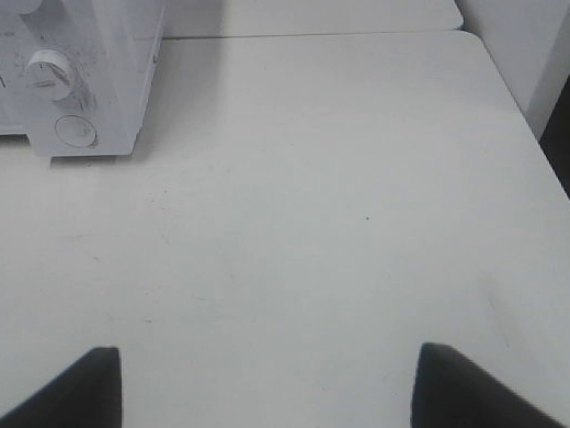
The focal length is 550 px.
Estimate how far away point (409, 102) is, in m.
0.599
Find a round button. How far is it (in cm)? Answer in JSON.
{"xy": [76, 131], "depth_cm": 50.1}
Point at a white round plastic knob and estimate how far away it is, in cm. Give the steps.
Pixel: (49, 74)
Edge pixels: (40, 96), (62, 53)
Apparent size = sqrt((62 - 40)^2 + (96 - 53)^2) = 48 px
True size: about 4.0 cm
Distance from the camera = focal length * true size / apparent size = 550 * 4.0 / 48 = 45.8 cm
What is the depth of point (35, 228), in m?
0.486
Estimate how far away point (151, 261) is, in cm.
45.8
